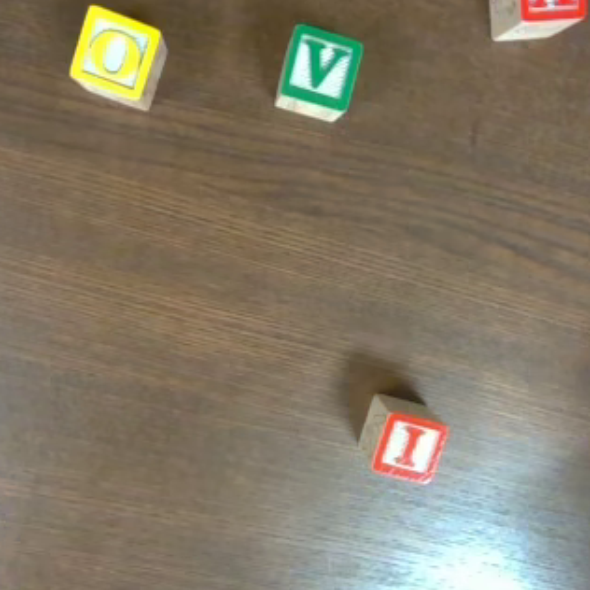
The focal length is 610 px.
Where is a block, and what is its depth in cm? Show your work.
Location: (122, 53)
Opposite edges: (106, 98), (132, 20)
Size in pixels = √((132 - 106)² + (98 - 20)²) = 82 px
Physical size ≈ 3.3 cm
Depth = focal length × physical size / size in pixels = 610 × 3.3 / 82 = 24.5 cm
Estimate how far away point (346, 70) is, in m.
0.258
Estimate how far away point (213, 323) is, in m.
0.297
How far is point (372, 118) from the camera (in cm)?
29.1
